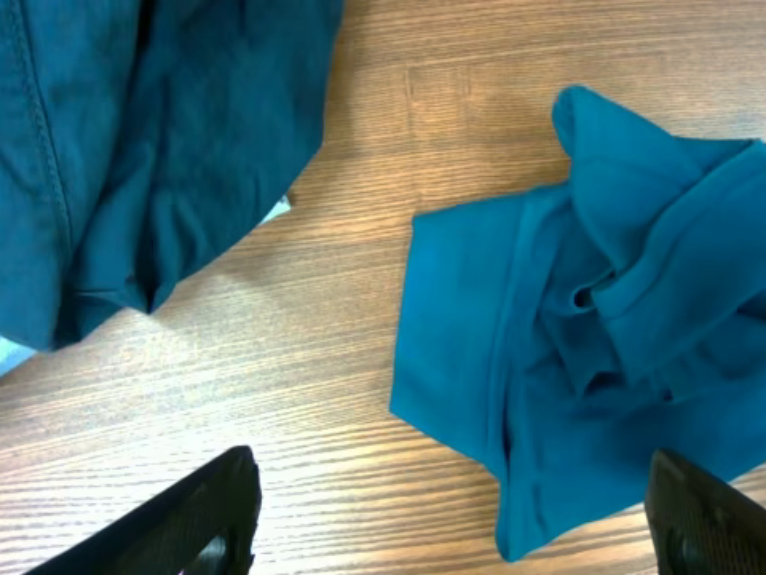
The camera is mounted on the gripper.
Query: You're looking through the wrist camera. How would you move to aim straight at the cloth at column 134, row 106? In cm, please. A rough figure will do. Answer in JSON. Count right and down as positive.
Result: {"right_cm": -13, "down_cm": -5}
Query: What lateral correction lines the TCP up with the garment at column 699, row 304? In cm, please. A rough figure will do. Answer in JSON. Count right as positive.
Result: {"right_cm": 16}
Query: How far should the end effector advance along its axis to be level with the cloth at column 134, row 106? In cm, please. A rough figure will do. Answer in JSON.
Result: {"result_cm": 14}
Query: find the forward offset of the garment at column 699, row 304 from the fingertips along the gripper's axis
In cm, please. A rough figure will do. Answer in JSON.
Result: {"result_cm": 23}
